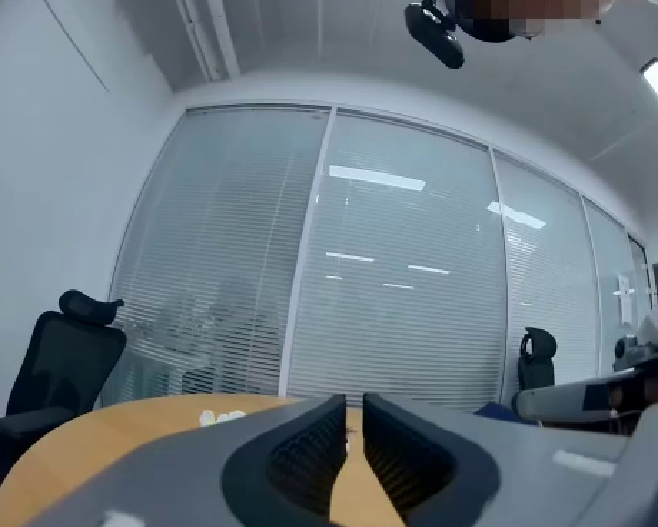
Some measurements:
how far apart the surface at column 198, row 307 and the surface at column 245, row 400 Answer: Estimated: 493 millimetres.
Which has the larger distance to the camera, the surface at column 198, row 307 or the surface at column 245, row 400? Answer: The farther one is the surface at column 198, row 307.
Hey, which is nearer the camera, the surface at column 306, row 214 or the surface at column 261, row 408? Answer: The surface at column 261, row 408 sits closer.
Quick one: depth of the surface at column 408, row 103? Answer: Roughly 1319 millimetres from the viewpoint.
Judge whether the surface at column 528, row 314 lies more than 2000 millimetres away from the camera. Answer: no
